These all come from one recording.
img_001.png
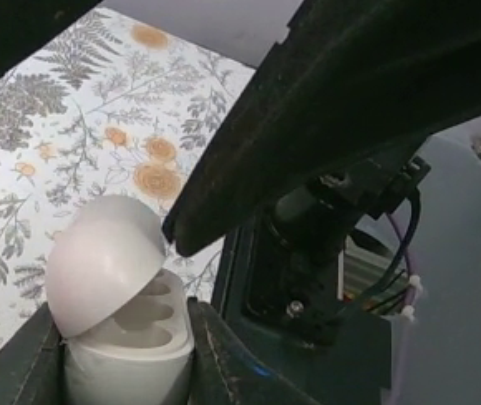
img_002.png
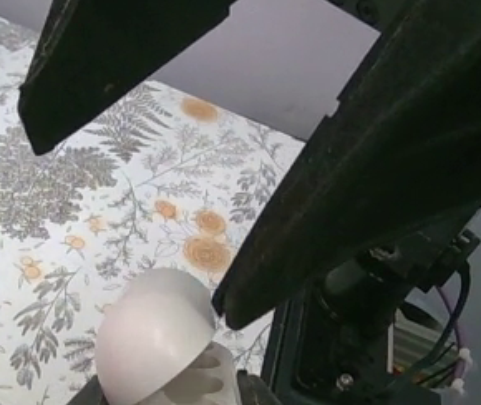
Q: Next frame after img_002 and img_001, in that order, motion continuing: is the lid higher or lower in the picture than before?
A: higher
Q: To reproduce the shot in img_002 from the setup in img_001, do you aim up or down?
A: up
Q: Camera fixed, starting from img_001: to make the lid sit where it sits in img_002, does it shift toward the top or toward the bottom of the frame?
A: toward the bottom
